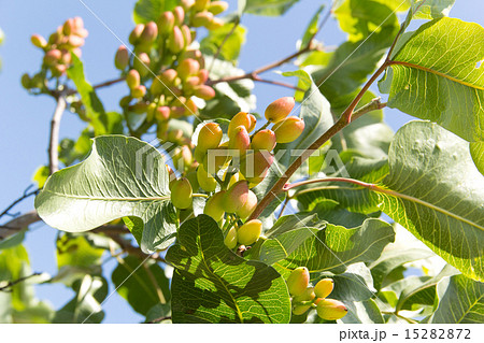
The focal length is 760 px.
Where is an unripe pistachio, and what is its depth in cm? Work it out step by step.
Pixel: (256, 166)
Edge pixels: (244, 176), (269, 153)
Apparent size = sqrt((269 - 244)**2 + (176 - 153)**2) = 34 px
Real size ~ 2.1 cm
Distance from the camera = focal length * real size / apparent size = 760 * 2.1 / 34 = 46.9 cm
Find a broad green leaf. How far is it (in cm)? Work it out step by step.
Pixel: (112, 191)
Edge pixels: (41, 191), (169, 193)
Apparent size = sqrt((169 - 41)**2 + (193 - 191)**2) = 128 px
Real size ~ 8.0 cm
Distance from the camera = focal length * real size / apparent size = 760 * 8.0 / 128 = 47.5 cm
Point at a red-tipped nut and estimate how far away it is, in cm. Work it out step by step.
Pixel: (280, 109)
Edge pixels: (266, 118), (293, 99)
Apparent size = sqrt((293 - 266)**2 + (118 - 99)**2) = 33 px
Real size ~ 2.1 cm
Distance from the camera = focal length * real size / apparent size = 760 * 2.1 / 33 = 48.4 cm
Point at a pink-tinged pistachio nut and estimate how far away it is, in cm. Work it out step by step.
Pixel: (215, 206)
Edge pixels: (213, 218), (218, 191)
Apparent size = sqrt((218 - 213)**2 + (218 - 191)**2) = 27 px
Real size ~ 1.7 cm
Distance from the camera = focal length * real size / apparent size = 760 * 1.7 / 27 = 47.9 cm
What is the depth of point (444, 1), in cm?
49.2
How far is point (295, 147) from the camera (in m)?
0.565
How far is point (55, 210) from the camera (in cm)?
44.4
